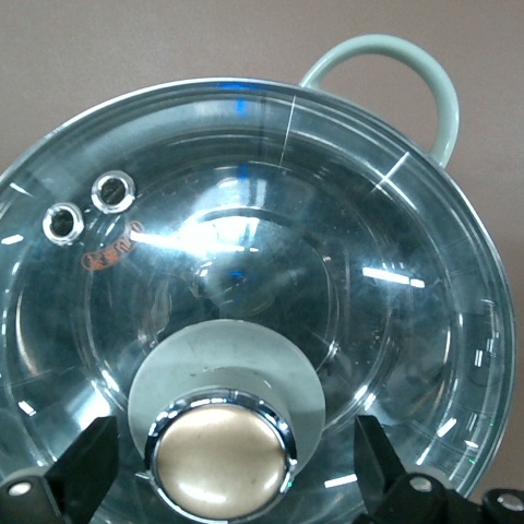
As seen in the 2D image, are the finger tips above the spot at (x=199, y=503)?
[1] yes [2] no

1

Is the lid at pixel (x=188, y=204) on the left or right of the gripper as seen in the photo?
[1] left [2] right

1

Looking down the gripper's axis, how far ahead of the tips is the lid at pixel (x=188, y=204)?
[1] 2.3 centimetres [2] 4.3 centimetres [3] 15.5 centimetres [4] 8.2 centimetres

1

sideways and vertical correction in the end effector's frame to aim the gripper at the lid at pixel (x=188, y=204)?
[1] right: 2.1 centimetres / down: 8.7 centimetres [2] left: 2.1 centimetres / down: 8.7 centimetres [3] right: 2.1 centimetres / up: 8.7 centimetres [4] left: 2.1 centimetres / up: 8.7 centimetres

4

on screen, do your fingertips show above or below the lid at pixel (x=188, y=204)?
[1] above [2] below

2

